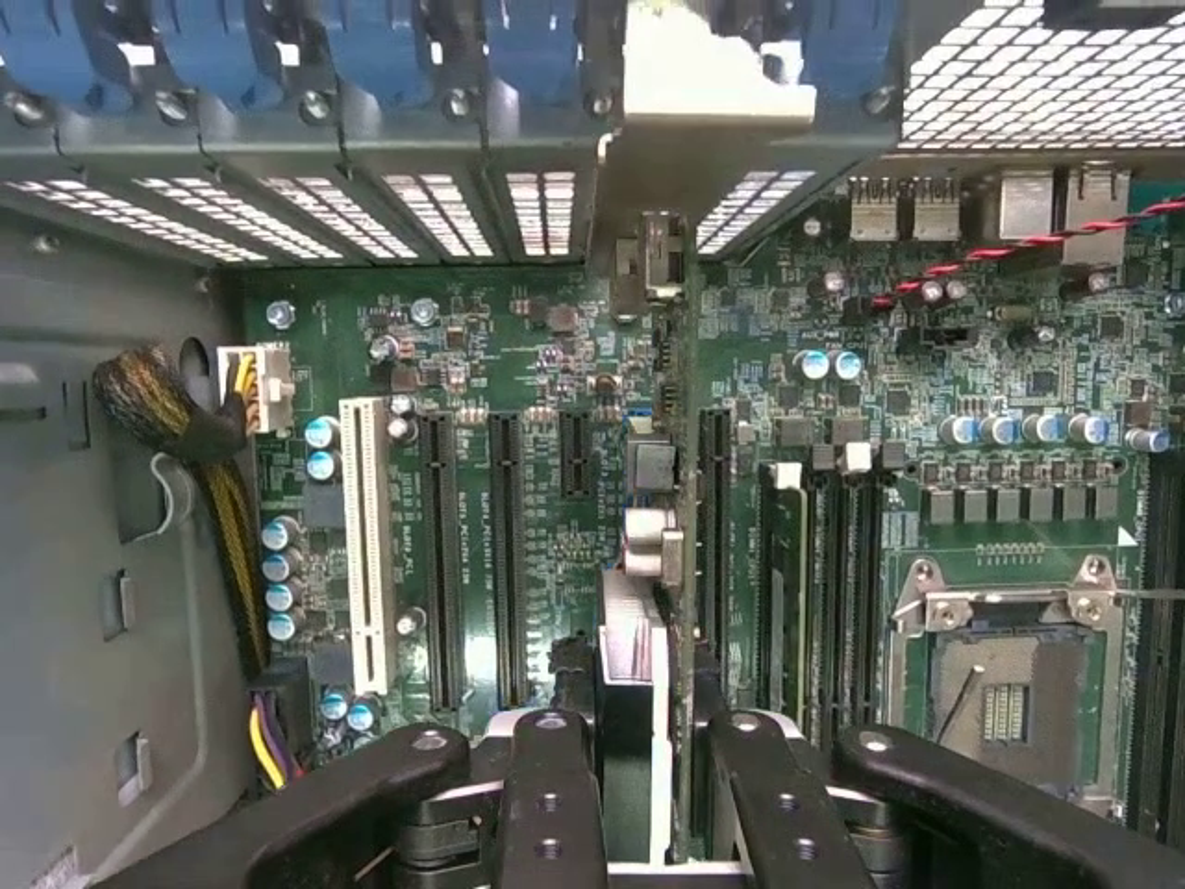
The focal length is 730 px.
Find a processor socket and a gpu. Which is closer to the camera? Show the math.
Processor socket: pixel (1008, 695), depth ≈ 23.1 cm
Gpu: pixel (634, 665), depth ≈ 12.4 cm
Compare the depths: 12.4 < 23.1
Closer: gpu
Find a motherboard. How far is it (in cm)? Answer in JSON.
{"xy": [500, 352], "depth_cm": 21.5}
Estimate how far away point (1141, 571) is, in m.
0.230
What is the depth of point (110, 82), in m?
0.095
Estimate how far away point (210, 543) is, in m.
0.202
